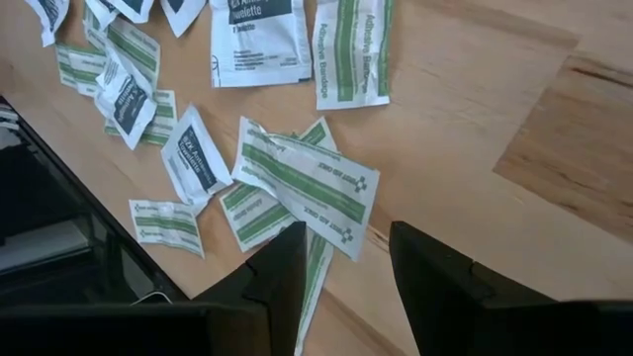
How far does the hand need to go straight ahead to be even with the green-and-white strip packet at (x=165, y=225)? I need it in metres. 0.101 metres
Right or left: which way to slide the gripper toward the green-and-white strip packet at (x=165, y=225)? left
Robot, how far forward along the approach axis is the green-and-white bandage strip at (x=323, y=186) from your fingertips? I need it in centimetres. 3.3 centimetres
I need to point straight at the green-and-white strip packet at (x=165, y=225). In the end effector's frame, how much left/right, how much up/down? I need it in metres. 0.120 metres to the left, 0.055 metres down
